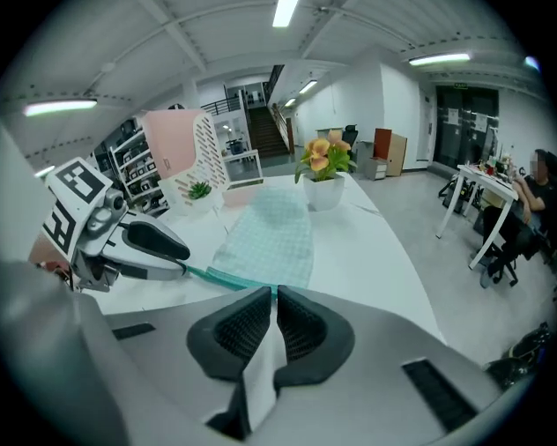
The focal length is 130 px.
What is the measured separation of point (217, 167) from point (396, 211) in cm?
201.5

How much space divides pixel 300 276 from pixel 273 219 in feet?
0.34

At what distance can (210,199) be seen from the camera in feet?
1.20

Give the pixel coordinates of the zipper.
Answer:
[229,278]

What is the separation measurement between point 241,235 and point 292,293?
5.02 inches

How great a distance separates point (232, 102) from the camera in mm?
3265

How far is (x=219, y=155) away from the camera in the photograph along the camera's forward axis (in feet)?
1.57

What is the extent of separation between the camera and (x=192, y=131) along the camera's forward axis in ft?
1.12

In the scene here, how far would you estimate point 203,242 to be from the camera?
24.9cm

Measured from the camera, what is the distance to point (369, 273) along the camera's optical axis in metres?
0.14

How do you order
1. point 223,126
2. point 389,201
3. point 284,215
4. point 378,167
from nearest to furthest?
1. point 284,215
2. point 389,201
3. point 378,167
4. point 223,126

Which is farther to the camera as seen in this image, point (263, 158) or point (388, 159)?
point (263, 158)

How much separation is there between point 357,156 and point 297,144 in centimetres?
296.8

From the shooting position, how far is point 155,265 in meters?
0.12

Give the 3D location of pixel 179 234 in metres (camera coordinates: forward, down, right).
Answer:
(0.290, 0.031, -0.251)

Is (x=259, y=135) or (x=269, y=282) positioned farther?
(x=259, y=135)

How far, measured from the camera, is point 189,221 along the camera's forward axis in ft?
1.11

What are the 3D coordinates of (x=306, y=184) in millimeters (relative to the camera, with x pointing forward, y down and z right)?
(254, -76, 55)
